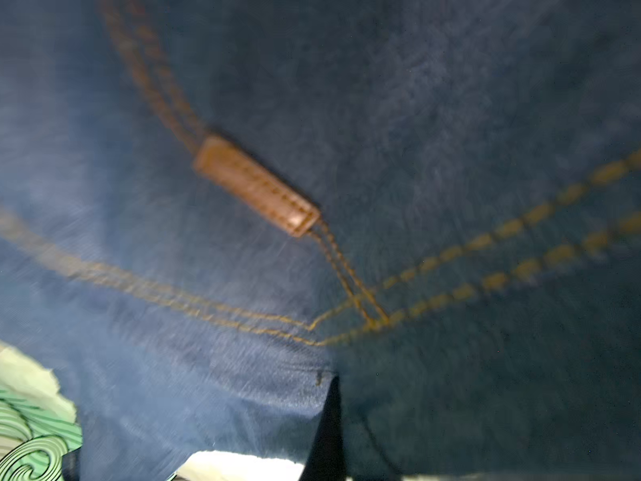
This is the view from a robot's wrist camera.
distance camera pixel (444,22)
No need to be exact. Don't use digits.
Four centimetres

What distance separates pixel (53,422) from the camera? No need to be exact. Don't use digits.
Seventy-four centimetres

what's the real distance pixel (444,22) to pixel (386,124)
No need to be exact. Don't use digits.
Two centimetres

what is distance of pixel (351,414) to the camera
No need to be exact. Don't use digits.
Eight centimetres

Please tell me the depth of pixel (328,308) as seen from the camera. No need to be exact. Don't use digits.
Nine centimetres

what's the real distance pixel (328,308) to pixel (351,414)
No need to be exact. Don't use digits.
Three centimetres

